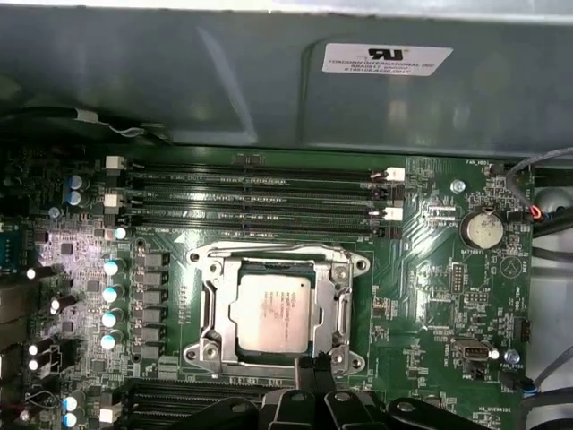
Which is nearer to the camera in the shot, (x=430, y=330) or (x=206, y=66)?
(x=206, y=66)

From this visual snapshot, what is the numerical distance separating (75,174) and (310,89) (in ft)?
0.508

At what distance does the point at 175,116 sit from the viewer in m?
0.161

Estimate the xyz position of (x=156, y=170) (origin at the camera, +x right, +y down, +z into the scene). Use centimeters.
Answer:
(-7.3, -2.8, 20.0)

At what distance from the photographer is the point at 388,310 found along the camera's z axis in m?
0.200

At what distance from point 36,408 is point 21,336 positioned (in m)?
0.041

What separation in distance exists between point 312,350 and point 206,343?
59 mm

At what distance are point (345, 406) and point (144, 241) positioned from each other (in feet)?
0.478

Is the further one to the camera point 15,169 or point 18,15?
point 15,169

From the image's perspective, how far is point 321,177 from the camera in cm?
19.8

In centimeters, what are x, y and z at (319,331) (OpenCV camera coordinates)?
(1.8, 6.0, 19.3)

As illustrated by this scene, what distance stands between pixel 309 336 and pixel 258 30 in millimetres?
157

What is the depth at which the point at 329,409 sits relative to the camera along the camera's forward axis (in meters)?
0.102

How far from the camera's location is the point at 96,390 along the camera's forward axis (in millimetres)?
203

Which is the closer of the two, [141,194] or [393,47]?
[393,47]

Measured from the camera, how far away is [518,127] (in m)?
0.142

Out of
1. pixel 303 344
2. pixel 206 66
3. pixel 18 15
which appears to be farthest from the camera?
pixel 303 344

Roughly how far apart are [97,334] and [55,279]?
39 millimetres

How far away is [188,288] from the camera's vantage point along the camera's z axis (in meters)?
0.201

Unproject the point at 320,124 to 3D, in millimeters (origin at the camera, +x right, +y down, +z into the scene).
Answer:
(16, -42, 155)

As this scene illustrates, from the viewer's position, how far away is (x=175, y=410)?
0.653ft

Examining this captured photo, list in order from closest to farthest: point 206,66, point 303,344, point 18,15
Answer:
point 18,15 < point 206,66 < point 303,344

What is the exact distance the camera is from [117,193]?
0.618 feet
